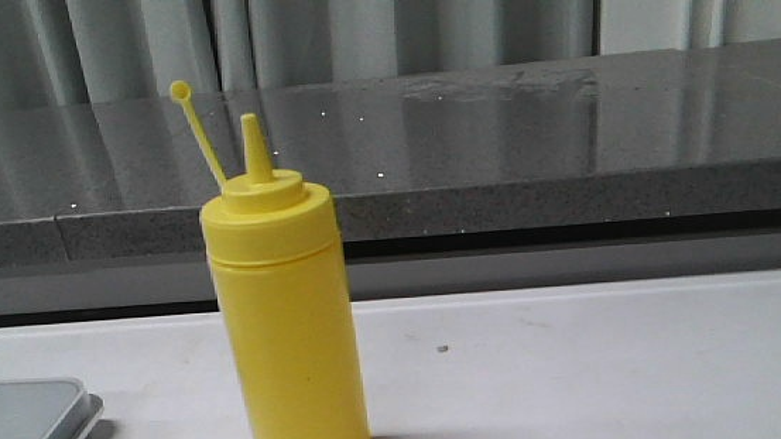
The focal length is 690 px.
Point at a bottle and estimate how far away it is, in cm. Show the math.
Pixel: (271, 232)
Opposite edges: (219, 302), (345, 273)
Span in pixels = √((345 − 219)² + (302 − 273)²) = 129 px
True span ≈ 5.9 cm
Distance = focal length × true span ÷ span in pixels = 690 × 5.9 ÷ 129 = 31.6 cm
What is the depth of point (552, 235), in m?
0.58
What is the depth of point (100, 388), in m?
0.51
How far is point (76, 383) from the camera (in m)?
0.45
